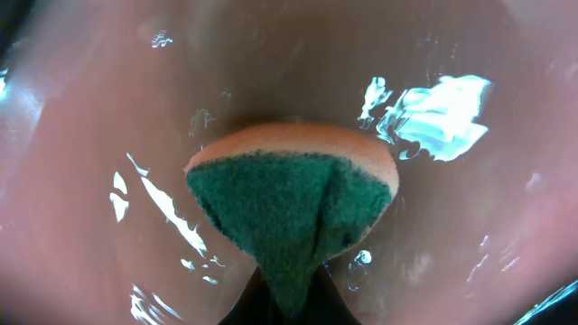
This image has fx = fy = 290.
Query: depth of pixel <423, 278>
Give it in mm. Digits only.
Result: 98
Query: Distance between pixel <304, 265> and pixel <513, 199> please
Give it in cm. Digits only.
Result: 6.7
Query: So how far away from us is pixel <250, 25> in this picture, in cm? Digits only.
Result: 7.6
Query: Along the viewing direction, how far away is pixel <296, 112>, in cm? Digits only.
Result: 8.2
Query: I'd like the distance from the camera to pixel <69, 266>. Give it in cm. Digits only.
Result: 10.4
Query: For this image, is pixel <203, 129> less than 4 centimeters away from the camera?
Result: No
